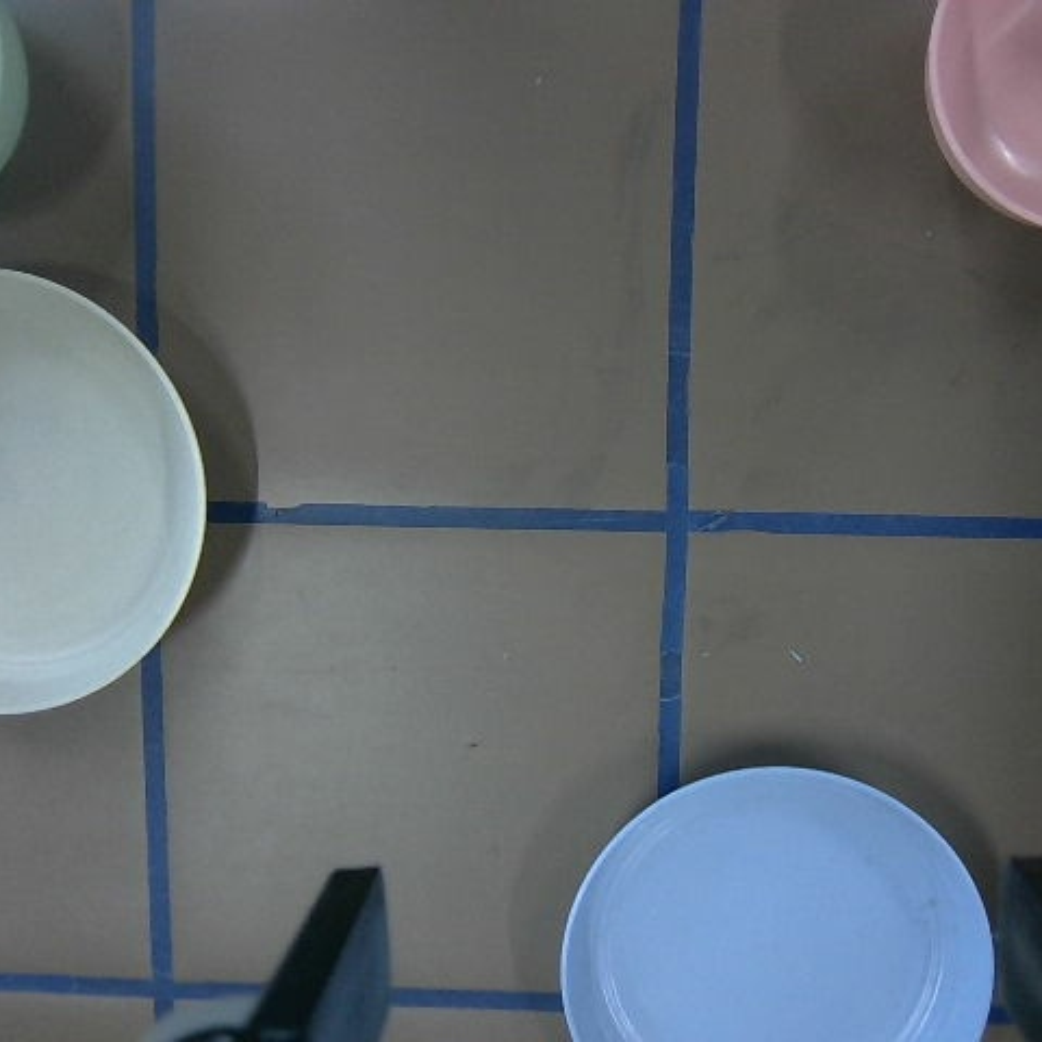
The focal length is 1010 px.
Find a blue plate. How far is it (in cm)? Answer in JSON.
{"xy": [778, 901], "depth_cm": 48.6}
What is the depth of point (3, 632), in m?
0.477
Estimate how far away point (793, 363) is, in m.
0.461
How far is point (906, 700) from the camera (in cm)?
47.7
